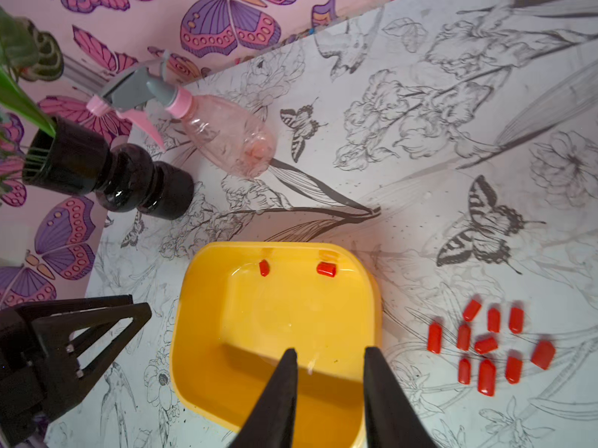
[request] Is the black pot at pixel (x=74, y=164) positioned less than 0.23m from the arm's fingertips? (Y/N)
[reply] N.
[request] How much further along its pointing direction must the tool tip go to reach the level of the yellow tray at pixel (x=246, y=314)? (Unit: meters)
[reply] 0.185
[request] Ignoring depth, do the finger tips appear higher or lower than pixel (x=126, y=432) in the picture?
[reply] Higher.
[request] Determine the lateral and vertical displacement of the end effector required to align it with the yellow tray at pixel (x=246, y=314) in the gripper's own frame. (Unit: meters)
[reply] left by 0.115 and down by 0.169
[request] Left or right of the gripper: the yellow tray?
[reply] left
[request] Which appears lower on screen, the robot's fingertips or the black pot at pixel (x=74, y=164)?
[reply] The robot's fingertips.
